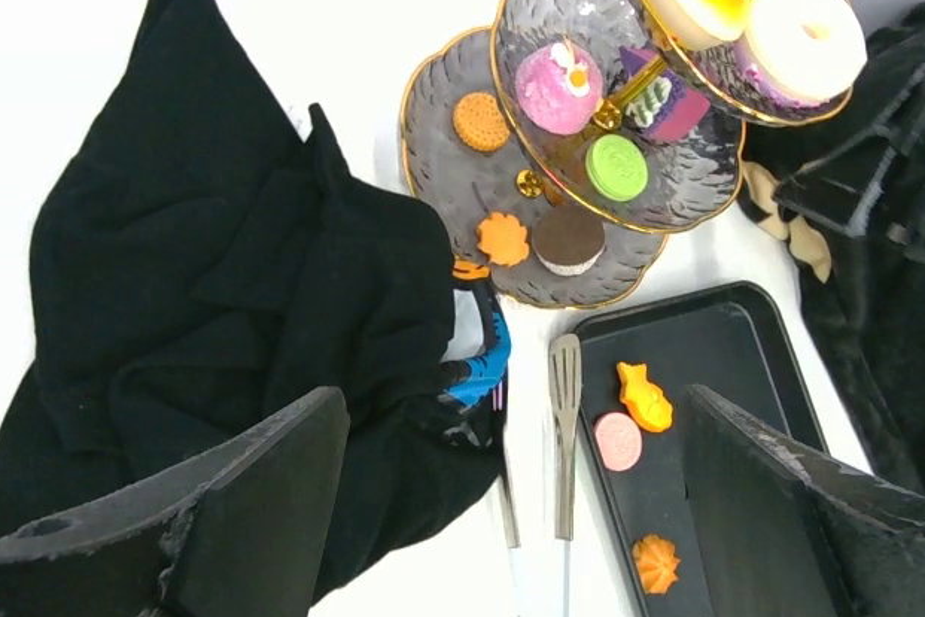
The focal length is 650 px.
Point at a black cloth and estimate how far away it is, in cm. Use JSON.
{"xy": [242, 276], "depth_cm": 36.7}
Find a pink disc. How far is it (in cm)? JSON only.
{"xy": [620, 440], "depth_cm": 50.0}
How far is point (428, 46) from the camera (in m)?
0.520
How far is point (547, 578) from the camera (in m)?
0.450
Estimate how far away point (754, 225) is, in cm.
64.5
